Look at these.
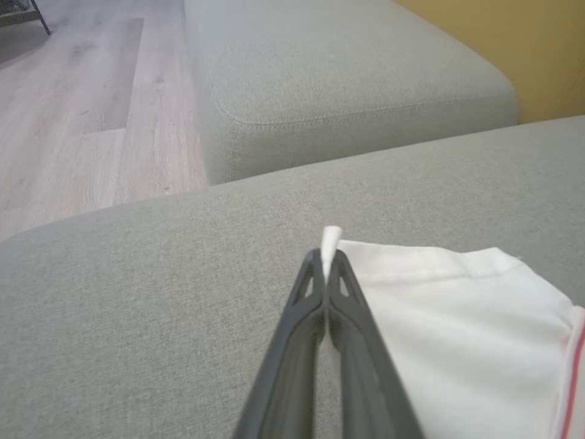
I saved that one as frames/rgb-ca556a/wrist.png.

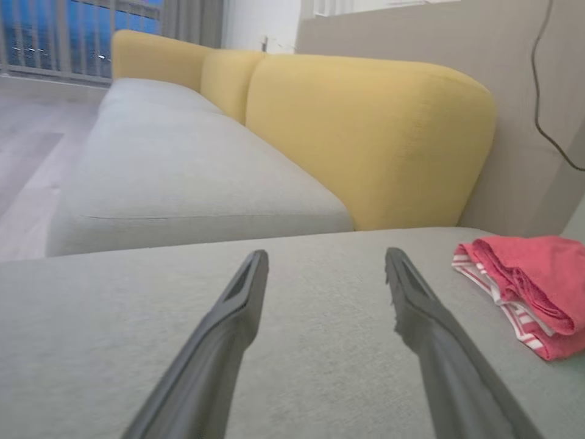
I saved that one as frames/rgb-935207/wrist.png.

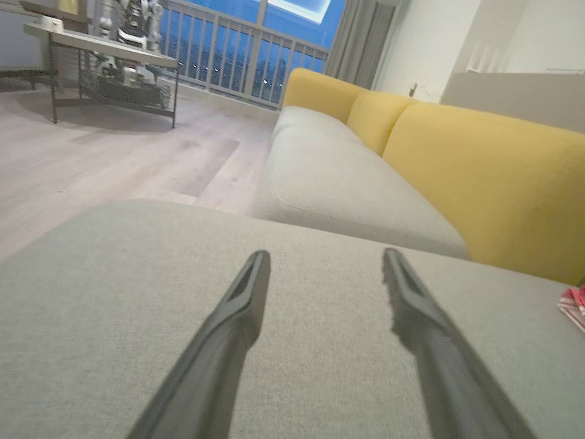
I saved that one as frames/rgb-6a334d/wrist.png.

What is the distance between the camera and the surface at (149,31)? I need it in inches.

89.0 in.

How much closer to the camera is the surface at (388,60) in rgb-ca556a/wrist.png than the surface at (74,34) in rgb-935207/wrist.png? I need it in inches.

82.8 in.

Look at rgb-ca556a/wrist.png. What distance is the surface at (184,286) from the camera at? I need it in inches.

8.2 in.

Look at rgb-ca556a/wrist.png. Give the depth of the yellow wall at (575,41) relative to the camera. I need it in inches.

16.5 in.

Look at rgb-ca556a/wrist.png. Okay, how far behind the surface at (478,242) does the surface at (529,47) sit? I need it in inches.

10.5 in.

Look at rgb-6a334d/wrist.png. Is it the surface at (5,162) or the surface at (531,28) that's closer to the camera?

The surface at (5,162).

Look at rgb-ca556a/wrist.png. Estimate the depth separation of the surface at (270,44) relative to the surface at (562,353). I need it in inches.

14.7 in.

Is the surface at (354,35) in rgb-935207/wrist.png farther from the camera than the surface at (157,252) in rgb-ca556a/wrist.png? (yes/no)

Yes.

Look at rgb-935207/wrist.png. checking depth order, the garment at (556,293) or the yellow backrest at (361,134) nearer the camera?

The garment.

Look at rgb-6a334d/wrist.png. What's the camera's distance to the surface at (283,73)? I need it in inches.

129.1 in.

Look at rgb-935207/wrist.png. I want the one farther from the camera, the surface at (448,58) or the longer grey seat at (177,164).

The surface at (448,58).

